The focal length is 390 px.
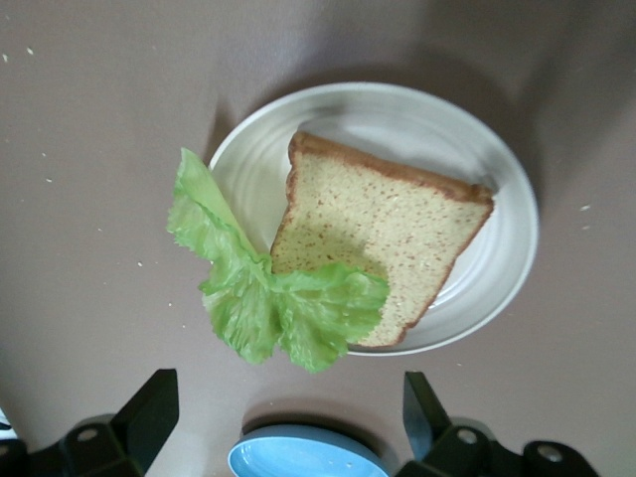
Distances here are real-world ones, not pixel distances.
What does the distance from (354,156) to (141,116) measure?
5.34 inches

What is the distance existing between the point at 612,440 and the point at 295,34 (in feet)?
1.402

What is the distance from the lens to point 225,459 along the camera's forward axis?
542 millimetres

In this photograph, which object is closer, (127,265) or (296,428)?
(127,265)

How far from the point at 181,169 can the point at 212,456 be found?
485 mm

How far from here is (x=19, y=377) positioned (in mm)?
500

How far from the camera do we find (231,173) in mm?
224

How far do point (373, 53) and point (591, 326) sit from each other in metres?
0.242

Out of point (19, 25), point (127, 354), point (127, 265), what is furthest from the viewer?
point (127, 354)

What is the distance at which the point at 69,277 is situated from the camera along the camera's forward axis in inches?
13.75

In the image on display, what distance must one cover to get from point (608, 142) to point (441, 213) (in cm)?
9.0

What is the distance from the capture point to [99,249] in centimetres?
31.9

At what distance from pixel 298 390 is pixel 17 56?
350mm

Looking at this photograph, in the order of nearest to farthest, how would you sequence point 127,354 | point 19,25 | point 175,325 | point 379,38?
1. point 379,38
2. point 19,25
3. point 175,325
4. point 127,354

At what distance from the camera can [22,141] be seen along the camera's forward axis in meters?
0.264

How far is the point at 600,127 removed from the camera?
0.192 m

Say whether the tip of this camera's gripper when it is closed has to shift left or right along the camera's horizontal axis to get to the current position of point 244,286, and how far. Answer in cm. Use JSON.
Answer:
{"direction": "left", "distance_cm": 3.8}

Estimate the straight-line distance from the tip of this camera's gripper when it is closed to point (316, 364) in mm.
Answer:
121

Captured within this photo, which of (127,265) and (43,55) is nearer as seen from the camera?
(43,55)

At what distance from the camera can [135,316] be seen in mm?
367

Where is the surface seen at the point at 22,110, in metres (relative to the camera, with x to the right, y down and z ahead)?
(-0.195, -0.085, 0.249)

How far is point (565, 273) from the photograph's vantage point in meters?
0.249

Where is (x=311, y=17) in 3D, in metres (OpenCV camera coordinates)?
(-0.004, -0.108, 0.186)

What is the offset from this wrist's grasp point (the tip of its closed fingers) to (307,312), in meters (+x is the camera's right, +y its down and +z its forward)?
(0.002, -0.011, 0.098)

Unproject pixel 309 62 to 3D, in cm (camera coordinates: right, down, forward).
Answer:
(-0.6, -9.2, 19.8)

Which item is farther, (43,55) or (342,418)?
(342,418)

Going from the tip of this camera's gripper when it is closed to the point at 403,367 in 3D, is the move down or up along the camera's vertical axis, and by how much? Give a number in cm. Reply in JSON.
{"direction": "down", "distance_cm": 5.3}
